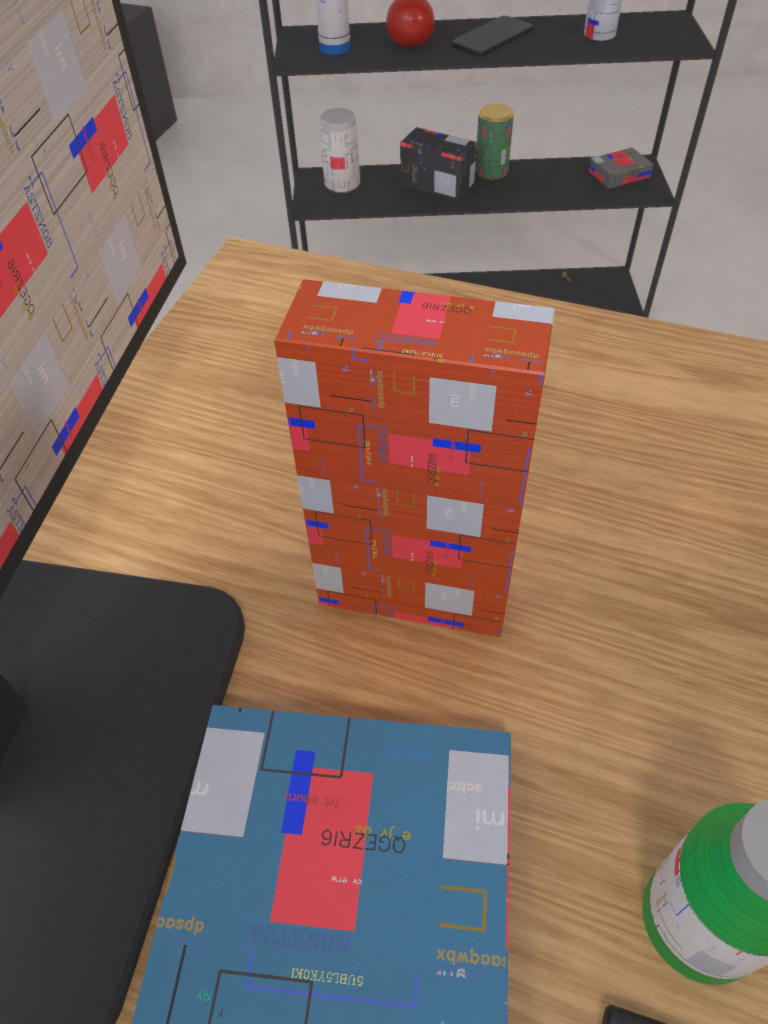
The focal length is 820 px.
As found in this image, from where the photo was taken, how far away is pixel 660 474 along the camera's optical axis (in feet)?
1.609

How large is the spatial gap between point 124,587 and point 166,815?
0.129 meters

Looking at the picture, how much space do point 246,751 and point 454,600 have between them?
0.123 meters

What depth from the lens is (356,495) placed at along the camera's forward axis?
358 millimetres

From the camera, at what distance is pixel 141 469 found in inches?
19.87

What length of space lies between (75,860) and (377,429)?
0.744 feet

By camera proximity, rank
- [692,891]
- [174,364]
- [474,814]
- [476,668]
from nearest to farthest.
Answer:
[692,891], [474,814], [476,668], [174,364]

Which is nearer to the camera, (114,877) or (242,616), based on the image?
(114,877)

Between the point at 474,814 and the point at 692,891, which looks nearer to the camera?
the point at 692,891

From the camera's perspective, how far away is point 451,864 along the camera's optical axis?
33.2 cm

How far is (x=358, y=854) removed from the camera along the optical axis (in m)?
0.336

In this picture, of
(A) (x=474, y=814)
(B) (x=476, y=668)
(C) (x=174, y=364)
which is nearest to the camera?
(A) (x=474, y=814)

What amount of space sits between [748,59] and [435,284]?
2362mm

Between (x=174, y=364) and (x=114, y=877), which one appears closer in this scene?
(x=114, y=877)

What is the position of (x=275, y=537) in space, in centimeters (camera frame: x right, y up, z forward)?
(-6.2, -1.5, 46.9)

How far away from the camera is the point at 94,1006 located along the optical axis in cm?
31.8

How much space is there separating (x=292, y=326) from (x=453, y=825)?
21.3 cm

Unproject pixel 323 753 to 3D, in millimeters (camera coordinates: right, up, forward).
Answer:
(-27, -107, 363)

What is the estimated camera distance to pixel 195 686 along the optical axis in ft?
1.317

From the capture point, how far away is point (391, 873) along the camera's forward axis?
331 mm

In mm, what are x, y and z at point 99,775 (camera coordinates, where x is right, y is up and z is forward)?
(-131, -121, 375)

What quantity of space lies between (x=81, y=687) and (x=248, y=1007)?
0.171 meters

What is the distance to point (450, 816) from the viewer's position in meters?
0.344
